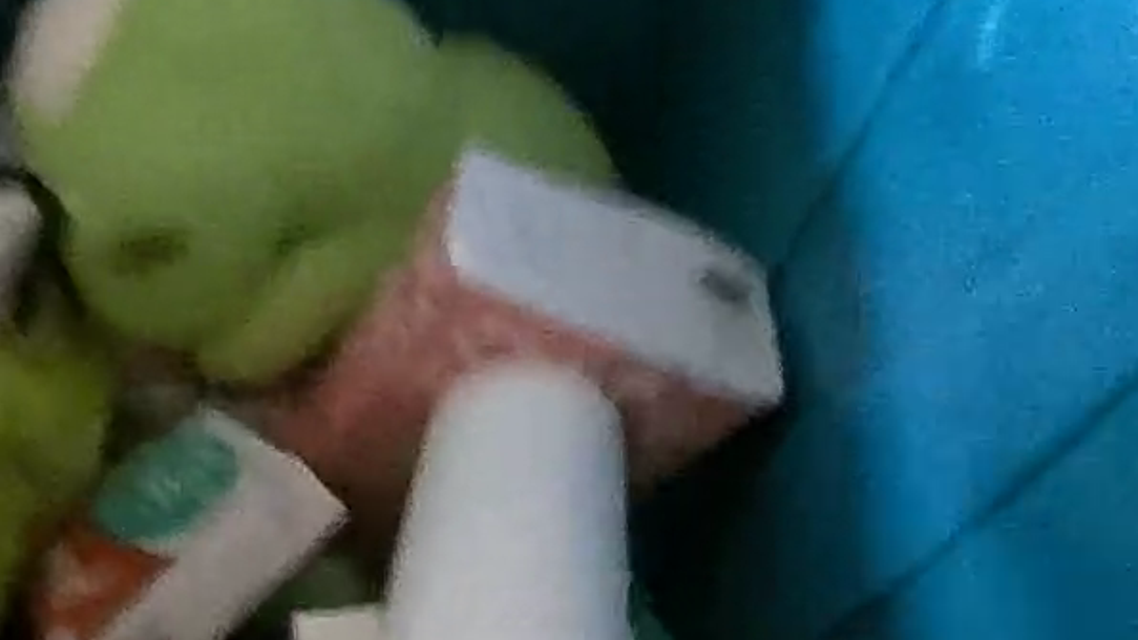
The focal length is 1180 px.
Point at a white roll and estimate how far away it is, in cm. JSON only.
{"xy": [505, 604], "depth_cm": 20.1}
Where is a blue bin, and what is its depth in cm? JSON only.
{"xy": [1049, 146], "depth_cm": 17.1}
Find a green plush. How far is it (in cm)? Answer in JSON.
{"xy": [247, 146], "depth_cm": 28.2}
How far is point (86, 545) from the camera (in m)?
0.261
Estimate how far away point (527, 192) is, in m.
0.269
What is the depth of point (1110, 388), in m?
0.151
